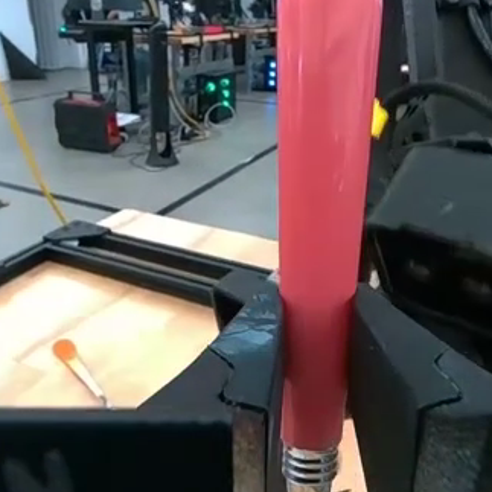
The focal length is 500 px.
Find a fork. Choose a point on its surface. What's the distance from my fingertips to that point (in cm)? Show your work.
Where the fingertips would meet: at (306, 316), depth: about 11.0 cm
Fork: at (328, 180), depth: about 8.4 cm
Forward = object depth - fingertip depth = 8.4 - 11.0 = -2.6 cm
Right of the fingertips: about 0.1 cm
Down from the fingertips: about -2.8 cm
Distance = sqrt(forward^2 + right^2 + down^2) = sqrt((-2.6)^2 + 0.1^2 + (-2.8)^2) = 3.8 cm
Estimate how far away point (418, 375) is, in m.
0.067
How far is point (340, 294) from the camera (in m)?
0.093
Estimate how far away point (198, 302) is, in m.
0.531
